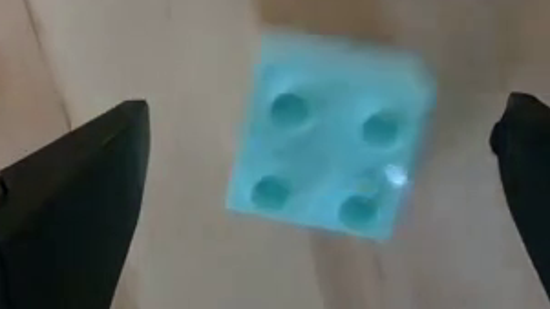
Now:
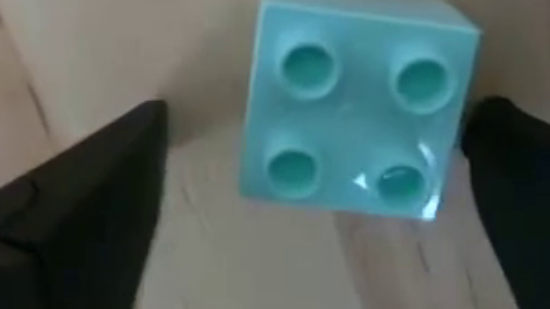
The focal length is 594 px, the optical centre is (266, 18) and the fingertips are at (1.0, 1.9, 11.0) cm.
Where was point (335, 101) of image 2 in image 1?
[311, 140]
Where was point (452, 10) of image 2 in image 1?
[412, 71]
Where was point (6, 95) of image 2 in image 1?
[40, 107]
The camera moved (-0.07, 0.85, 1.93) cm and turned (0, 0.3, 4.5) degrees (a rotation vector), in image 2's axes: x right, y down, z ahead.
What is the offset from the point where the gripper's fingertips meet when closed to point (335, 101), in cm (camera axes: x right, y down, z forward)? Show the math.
In image 1: (311, 140)
Lens distortion: small
Corrected for the turn = (311, 140) rotated by (0, -0.3, -4.5) degrees = (317, 136)
Parallax in y = 136 - 101 = 35 px
Pixels from centre = 136 - 18 = 118 px
Depth = (focal length · move down - pixels from centre · move ahead) / parallax = (594 · 0.85 - 118 · 1.93) / 35 = (504.9 - 227.74) / 35 = 277.16 / 35 = 7.9 cm
Right of the camera = (x - centre x) · depth / focal length = (335 - 266) · 7.9 / 594 = 0.9 cm
Down from the camera = (y - centre y) · depth / focal length = (101 - 18) · 7.9 / 594 = 1.1 cm
From the fingertips = (right, down, depth) - fingertips = (0.9, 1.1, 7.9) - (1.0, 1.9, 11.0) = (-0.1, -0.8, -3.1) cm
Is that point where the fingertips would close? maybe
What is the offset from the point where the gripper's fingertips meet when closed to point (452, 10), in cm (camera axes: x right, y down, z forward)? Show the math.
In image 1: (412, 71)
Lens distortion: small
Corrected for the turn = (412, 71) rotated by (0, -0.3, -4.5) degrees = (412, 59)
Parallax in y = 59 - 10 = 49 px
Pixels from centre = 59 - 18 = 41 px
Depth = (focal length · move down - pixels from centre · move ahead) / parallax = (594 · 0.85 - 41 · 1.93) / 49 = (504.9 - 79.13) / 49 = 425.77 / 49 = 8.7 cm
Right of the camera = (x - centre x) · depth / focal length = (452 - 266) · 8.7 / 594 = 2.7 cm
Down from the camera = (y - centre y) · depth / focal length = (10 - 18) · 8.7 / 594 = -0.1 cm
From the fingertips = (right, down, depth) - fingertips = (2.7, -0.1, 8.7) - (1.0, 1.9, 11.0) = (1.7, -2.0, -2.3) cm
Is that point where the fingertips would close? no
